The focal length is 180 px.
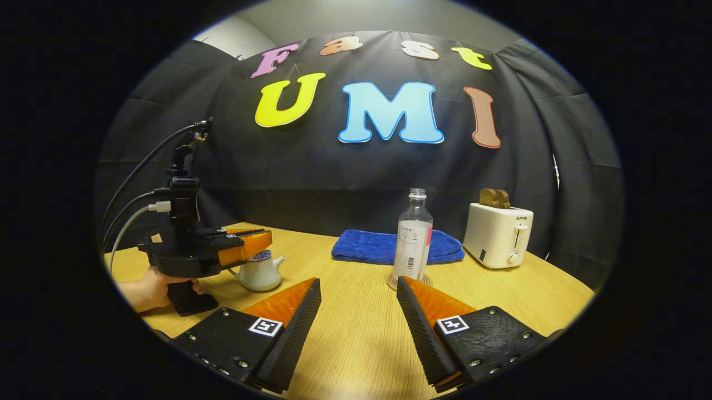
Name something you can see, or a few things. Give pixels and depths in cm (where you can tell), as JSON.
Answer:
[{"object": "round coaster", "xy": [392, 282], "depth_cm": 29.9}, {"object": "small white teapot", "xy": [260, 275], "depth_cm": 23.4}, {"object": "folded blue towel", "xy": [367, 247], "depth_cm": 44.1}, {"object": "clear water bottle", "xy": [412, 238]}, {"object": "white toaster", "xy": [497, 233], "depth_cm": 29.8}, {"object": "wooden table", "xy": [356, 333], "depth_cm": 16.7}]

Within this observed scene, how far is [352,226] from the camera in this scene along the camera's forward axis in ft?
1.94

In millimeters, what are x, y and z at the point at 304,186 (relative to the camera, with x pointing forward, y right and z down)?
(595, -185, -73)

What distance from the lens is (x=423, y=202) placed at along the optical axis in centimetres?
28.1

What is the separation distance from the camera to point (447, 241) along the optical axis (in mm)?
431

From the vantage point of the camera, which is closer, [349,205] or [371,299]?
[371,299]

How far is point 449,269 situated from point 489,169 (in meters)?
0.44

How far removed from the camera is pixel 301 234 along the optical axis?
61.3 cm

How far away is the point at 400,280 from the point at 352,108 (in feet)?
2.03

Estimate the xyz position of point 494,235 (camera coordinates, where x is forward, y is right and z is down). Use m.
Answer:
(0.306, 0.315, 0.081)

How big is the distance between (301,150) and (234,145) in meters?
0.37

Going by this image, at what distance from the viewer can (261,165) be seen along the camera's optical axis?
612 millimetres

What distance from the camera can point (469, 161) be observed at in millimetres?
508

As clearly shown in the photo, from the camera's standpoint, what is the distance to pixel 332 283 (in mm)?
299

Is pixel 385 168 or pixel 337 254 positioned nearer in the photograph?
pixel 337 254

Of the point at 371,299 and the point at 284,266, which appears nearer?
the point at 371,299

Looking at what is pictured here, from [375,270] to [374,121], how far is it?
1.696ft

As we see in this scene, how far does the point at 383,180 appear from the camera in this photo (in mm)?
555
